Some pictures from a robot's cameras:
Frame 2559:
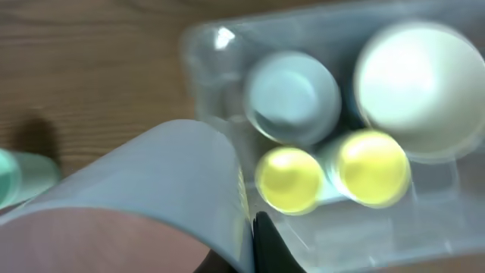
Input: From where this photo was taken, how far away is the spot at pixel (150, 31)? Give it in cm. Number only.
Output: 39.8
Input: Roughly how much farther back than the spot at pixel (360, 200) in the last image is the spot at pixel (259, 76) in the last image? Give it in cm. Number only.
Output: 7.0
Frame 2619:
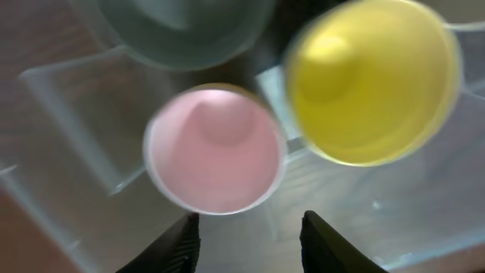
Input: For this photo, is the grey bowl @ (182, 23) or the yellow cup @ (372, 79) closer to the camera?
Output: yellow cup
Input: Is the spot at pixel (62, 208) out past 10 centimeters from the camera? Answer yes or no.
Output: Yes
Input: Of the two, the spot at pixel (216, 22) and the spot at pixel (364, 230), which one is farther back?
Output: spot at pixel (364, 230)
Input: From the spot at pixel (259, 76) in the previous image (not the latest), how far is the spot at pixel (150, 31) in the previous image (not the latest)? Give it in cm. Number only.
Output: 20.5
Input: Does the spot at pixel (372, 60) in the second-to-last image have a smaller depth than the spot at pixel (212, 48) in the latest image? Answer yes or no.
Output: No
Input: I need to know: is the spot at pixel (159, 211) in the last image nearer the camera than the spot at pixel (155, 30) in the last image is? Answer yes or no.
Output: No
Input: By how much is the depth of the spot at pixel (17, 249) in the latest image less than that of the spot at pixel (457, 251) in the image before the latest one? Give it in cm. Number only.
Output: 7.3
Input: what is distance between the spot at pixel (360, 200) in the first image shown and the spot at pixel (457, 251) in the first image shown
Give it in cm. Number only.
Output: 26.8
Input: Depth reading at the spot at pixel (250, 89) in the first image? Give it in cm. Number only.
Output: 33.4
